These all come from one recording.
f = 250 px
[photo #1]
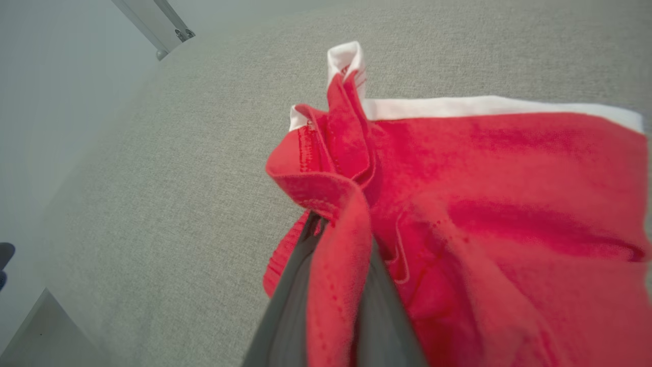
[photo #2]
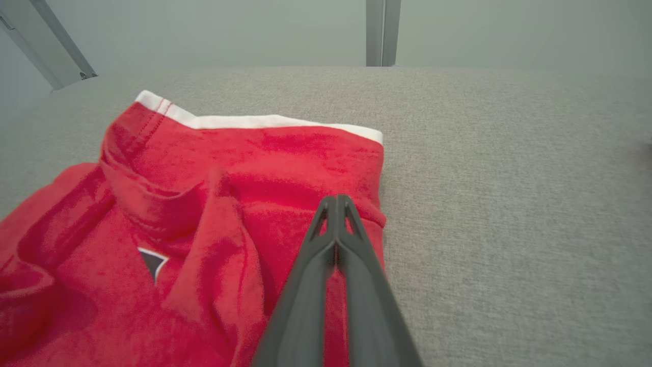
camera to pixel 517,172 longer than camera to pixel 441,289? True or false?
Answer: True
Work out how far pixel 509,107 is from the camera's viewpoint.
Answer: 23.1 cm
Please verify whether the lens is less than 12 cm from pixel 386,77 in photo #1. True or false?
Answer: False
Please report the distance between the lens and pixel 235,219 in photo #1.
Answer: 20.8 cm
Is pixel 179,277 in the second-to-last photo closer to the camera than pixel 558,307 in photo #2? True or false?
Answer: False
